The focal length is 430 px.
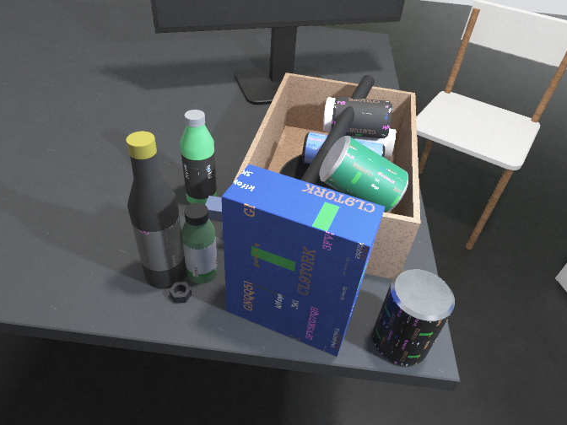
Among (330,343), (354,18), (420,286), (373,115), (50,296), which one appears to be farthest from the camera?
(354,18)

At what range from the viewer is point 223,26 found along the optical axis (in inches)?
36.85

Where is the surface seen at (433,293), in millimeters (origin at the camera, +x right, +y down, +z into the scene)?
(173, 94, 491)

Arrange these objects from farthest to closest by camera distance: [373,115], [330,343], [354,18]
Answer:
[354,18] > [373,115] > [330,343]

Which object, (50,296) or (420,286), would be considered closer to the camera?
(420,286)

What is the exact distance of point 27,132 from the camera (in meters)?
0.86

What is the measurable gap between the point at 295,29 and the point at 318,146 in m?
0.44

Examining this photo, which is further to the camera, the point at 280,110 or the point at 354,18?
the point at 354,18

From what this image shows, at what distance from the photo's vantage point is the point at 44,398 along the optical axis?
4.222 feet

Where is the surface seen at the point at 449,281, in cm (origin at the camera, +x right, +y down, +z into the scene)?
(67.1, 27.8, 172.2)

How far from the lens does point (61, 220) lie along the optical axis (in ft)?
2.26

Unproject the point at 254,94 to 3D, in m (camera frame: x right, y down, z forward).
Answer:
(-0.069, -0.283, 1.020)

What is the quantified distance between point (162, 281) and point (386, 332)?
306 millimetres

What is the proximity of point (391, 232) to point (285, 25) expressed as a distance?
619 mm

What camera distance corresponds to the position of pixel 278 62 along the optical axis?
104.4 cm

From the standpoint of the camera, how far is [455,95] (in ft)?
6.30

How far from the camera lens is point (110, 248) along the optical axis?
65.3 centimetres

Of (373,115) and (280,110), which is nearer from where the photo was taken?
(373,115)

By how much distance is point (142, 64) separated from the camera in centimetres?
111.8

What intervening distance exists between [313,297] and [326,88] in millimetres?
513

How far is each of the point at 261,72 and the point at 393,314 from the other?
79.9cm

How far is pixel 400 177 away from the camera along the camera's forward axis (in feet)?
1.97

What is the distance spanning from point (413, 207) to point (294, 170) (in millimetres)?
243
